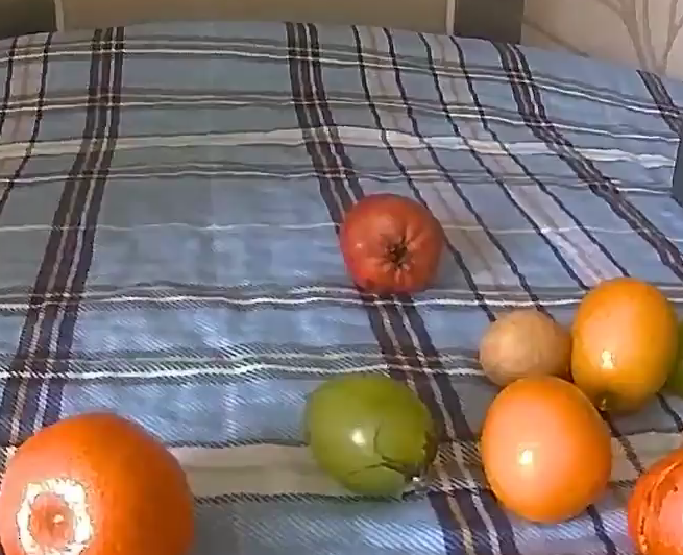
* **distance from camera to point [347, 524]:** 6.6 inches
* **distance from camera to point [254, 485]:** 6.9 inches
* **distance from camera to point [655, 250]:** 11.7 inches
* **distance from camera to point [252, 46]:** 16.4 inches
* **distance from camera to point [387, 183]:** 13.0 inches
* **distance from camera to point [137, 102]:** 15.1 inches
